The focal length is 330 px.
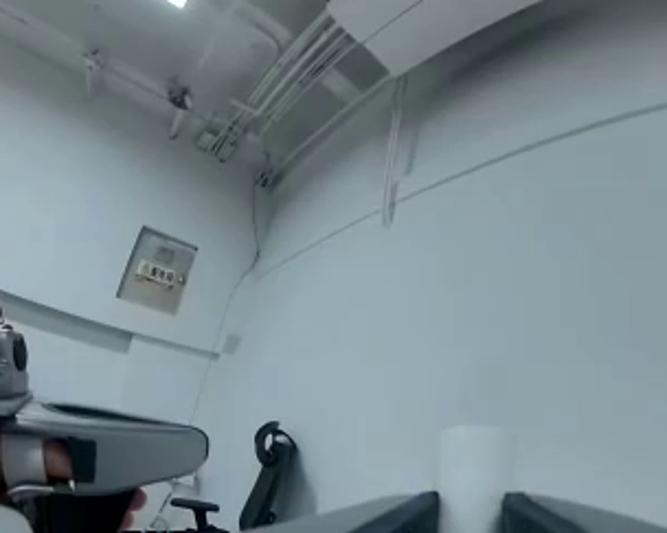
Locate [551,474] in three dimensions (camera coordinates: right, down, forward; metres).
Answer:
(0.443, 0.457, 0.516)

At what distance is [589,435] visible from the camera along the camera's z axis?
1.584 feet

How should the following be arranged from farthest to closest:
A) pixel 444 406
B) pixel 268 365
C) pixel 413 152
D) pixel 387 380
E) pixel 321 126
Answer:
pixel 321 126 → pixel 268 365 → pixel 413 152 → pixel 387 380 → pixel 444 406

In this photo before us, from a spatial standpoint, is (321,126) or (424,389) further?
(321,126)

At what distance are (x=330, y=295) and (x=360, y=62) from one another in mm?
1532

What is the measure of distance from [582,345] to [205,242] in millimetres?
2778

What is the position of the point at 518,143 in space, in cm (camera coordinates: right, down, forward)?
(60.4, -46.0, 102.4)

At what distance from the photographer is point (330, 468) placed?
3.886ft

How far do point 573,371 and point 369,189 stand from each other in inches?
55.00

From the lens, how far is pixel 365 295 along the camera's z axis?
1404 mm

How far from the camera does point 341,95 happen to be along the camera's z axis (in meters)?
2.351

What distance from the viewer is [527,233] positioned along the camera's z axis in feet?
2.754

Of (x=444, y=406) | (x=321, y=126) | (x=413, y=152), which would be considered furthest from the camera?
(x=321, y=126)

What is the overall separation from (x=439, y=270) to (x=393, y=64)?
1186 mm

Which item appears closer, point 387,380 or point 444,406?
point 444,406

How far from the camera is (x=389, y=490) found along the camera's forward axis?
0.904 metres

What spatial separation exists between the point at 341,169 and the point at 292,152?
2.654 feet

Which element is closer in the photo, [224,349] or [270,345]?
[270,345]

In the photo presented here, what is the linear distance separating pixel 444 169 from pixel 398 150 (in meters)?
0.421

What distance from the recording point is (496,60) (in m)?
1.424

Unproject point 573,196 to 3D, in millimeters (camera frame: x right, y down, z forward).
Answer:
(635, -227, 755)

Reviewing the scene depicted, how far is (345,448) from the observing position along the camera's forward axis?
1.152 metres

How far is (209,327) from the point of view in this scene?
270.3 centimetres
